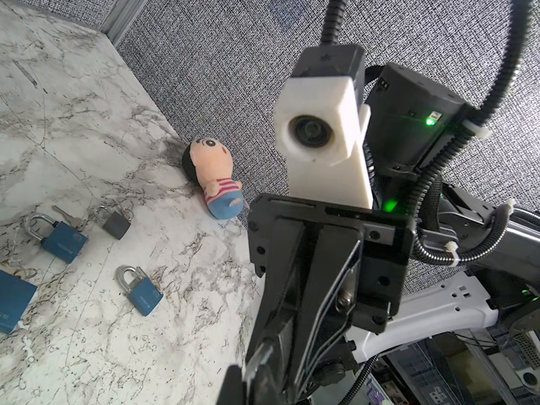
To approach the medium blue padlock @ 144,294 from its side facing toward the gripper, should you come in from the right or left, in the camera's view? Answer: right
Would a small move of the gripper to the camera's left take it farther from the medium blue padlock @ 144,294? Answer: no
As seen from the camera, a string stretched from the gripper to the small black padlock @ 115,220 would run in which direction, right or left? Answer: left
